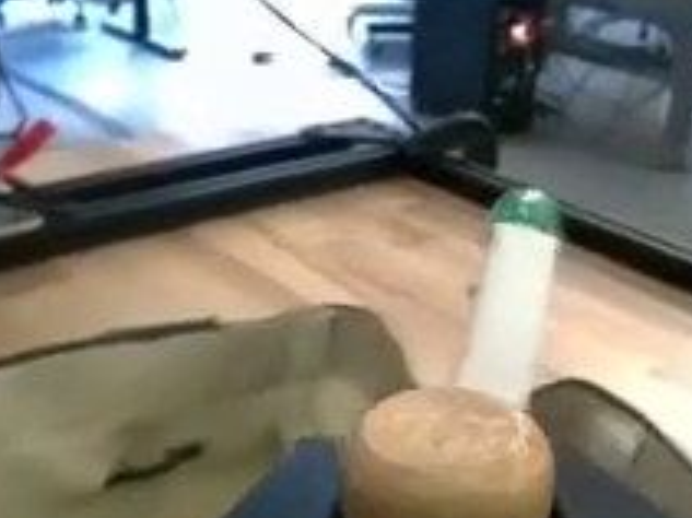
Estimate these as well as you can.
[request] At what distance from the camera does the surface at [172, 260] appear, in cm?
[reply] 63.1 cm
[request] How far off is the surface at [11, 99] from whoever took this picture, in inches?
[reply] 141.1 in
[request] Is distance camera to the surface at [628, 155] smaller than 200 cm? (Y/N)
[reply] N
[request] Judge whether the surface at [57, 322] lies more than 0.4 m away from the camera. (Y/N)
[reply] Y
